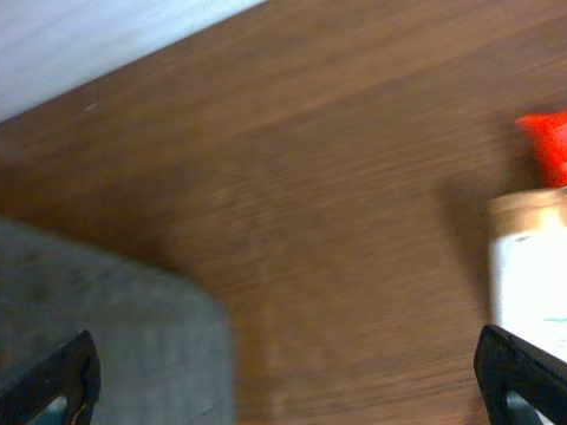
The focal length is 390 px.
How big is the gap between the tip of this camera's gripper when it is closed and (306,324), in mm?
242

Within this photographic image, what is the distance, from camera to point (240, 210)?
0.374 m

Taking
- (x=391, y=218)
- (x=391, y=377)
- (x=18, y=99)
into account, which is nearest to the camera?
(x=391, y=377)

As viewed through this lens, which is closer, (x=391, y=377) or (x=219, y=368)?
(x=391, y=377)

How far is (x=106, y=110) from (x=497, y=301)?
456mm

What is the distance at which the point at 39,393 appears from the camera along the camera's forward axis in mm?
74

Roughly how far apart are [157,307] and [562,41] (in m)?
0.379

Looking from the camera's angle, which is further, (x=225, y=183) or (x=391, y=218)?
(x=225, y=183)

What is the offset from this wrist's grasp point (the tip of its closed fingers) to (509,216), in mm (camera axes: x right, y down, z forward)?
(154, -31, 163)

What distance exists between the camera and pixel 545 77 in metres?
0.309

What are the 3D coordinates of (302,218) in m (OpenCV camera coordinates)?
(0.018, 0.006, 0.351)

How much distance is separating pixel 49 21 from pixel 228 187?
0.259 meters

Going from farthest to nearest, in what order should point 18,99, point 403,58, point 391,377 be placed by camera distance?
point 18,99 > point 403,58 > point 391,377

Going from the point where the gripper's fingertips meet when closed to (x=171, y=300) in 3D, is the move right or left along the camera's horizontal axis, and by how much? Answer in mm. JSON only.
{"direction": "left", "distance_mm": 81}

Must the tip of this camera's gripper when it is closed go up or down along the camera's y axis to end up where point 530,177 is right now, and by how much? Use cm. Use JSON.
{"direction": "up", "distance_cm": 6.1}

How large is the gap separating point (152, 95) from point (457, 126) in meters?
0.330

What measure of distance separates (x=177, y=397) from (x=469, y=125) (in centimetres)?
30.8

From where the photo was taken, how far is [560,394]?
0.067 m

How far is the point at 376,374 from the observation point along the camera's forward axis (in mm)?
301

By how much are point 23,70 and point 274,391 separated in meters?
0.460

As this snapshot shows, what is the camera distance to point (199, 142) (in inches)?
16.12

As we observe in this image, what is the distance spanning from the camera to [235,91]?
40.9cm

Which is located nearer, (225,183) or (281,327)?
(281,327)

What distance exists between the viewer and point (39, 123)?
0.502 meters

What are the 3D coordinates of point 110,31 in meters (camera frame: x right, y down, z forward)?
(-0.192, -0.201, 0.426)

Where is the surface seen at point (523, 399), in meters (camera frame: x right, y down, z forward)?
(0.049, 0.038, 0.077)

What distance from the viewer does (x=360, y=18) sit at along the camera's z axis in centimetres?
37.8
